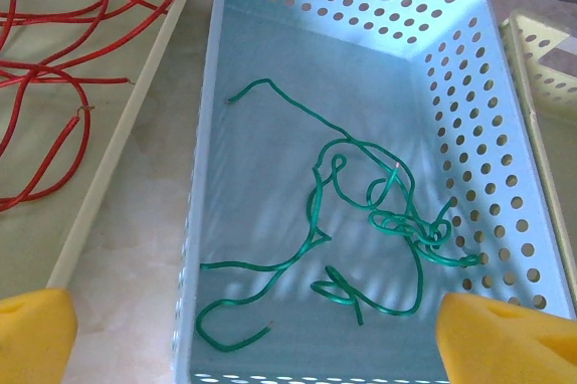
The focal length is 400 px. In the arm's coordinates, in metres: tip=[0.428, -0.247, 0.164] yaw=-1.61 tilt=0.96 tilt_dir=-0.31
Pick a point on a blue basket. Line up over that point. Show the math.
Blue basket: pixel (405, 68)
Where the gripper would land: (196, 327)
Error right in the image ≈ 0.193 m
Error up in the image ≈ 0.228 m
Image right, in the arm's axes = (cos(yaw), sin(yaw)) = (cos(-1.61), sin(-1.61)) = (-0.039, -0.999)
Image up, in the arm's axes = (-sin(yaw), cos(yaw)) = (0.999, -0.039)
Move = error right × image right + error up × image up = 0.193 × (-0.039, -0.999) + 0.228 × (0.999, -0.039) = (0.220, -0.202) m
Goal = tip + move = (0.428, -0.247) + (0.220, -0.202) = (0.648, -0.449) m
Length of the move = √(0.220² + (-0.202)²) = 0.299 m
Lined up to begin with (within 0.02 m)? 0.299 ≥ 0.02, so no
